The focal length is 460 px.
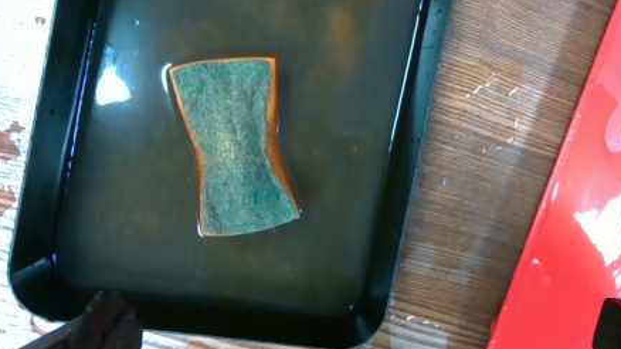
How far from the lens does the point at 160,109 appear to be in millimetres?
263

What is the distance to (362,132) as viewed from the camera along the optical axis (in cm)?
27.5

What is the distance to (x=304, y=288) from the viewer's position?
11.10 inches

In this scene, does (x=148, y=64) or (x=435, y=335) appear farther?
(x=435, y=335)

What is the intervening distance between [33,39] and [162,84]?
68 mm

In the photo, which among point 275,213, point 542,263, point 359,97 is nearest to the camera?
point 275,213

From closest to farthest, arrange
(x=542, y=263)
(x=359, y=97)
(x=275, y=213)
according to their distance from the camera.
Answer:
(x=275, y=213) < (x=359, y=97) < (x=542, y=263)

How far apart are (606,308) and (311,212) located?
20.2 cm

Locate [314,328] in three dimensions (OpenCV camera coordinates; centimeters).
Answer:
(0.3, 8.9, 27.1)

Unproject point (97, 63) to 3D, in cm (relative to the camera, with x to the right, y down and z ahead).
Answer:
(-11.2, -5.9, 25.7)

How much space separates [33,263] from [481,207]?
255 millimetres

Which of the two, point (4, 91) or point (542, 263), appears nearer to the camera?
point (4, 91)

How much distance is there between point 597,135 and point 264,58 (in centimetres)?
22.9

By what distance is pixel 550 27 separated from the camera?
283 mm

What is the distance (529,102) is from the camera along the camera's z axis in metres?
0.29

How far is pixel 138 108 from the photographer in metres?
0.26

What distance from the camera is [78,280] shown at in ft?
0.87

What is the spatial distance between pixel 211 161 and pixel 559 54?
0.758 ft

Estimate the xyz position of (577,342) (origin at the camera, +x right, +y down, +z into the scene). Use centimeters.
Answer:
(19.2, 12.2, 31.2)

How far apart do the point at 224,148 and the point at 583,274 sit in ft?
0.85

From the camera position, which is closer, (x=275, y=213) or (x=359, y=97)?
(x=275, y=213)

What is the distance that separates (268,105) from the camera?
24.6cm

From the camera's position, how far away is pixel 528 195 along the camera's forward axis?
29.6 cm
